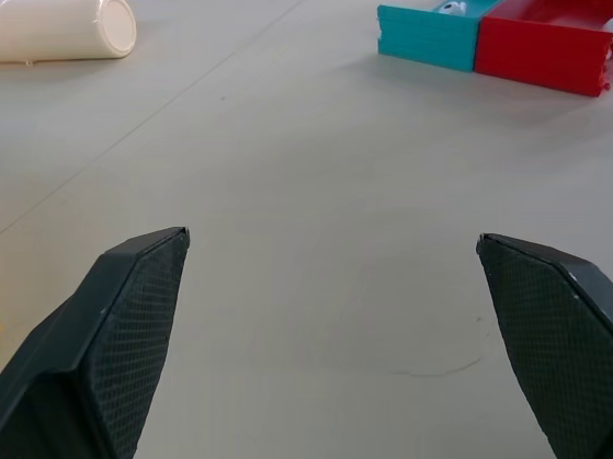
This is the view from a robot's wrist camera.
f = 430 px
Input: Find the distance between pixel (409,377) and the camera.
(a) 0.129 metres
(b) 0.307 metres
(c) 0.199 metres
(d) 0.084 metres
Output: (a) 0.129 metres
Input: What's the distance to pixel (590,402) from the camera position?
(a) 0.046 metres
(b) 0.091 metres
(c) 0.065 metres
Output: (c) 0.065 metres
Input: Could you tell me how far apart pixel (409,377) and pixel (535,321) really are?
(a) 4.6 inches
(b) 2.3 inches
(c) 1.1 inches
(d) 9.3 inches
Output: (b) 2.3 inches
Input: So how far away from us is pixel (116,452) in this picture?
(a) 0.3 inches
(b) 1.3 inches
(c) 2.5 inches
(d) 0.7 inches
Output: (c) 2.5 inches
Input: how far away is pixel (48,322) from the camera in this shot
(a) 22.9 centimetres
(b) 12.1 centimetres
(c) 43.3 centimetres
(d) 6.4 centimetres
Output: (d) 6.4 centimetres
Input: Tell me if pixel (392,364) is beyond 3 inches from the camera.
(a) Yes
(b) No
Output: (a) Yes
